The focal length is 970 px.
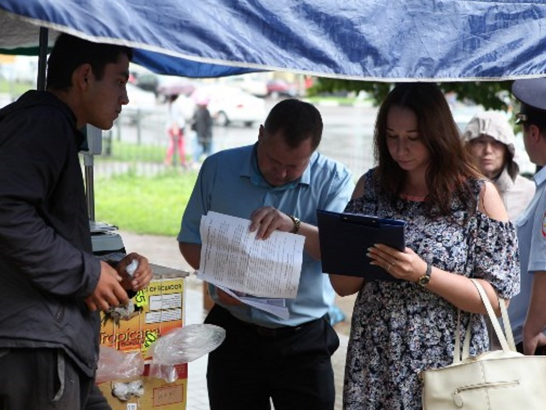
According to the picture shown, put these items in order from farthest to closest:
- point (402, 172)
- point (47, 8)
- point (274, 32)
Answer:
point (402, 172), point (274, 32), point (47, 8)

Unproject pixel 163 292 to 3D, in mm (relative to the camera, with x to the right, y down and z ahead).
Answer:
(-468, 374, 4127)

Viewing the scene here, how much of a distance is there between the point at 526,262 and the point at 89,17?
2415 millimetres

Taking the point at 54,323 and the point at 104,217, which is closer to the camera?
the point at 54,323

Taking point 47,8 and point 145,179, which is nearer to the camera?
point 47,8

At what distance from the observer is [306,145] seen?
3.75 m

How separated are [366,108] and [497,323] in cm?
3624

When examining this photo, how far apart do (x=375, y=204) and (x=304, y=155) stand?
39cm

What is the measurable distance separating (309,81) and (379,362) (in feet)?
75.4

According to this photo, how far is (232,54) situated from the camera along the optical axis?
2874mm

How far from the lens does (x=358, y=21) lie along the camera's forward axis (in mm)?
3124

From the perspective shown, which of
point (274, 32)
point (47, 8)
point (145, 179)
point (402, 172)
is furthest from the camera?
point (145, 179)

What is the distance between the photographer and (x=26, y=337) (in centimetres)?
277

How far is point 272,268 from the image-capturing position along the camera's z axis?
361cm

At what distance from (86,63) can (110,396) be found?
1.62 m

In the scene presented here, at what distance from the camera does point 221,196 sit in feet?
13.0

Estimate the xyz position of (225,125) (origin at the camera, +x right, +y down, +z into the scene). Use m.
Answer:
(-1.49, -2.49, 30.33)

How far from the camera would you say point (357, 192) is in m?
3.62

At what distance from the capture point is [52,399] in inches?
113

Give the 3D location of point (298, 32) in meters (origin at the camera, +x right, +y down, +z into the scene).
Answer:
(0.08, -0.53, 3.00)

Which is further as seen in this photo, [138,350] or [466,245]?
[138,350]

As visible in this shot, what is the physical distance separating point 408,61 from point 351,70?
8.8 inches

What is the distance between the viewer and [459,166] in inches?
134
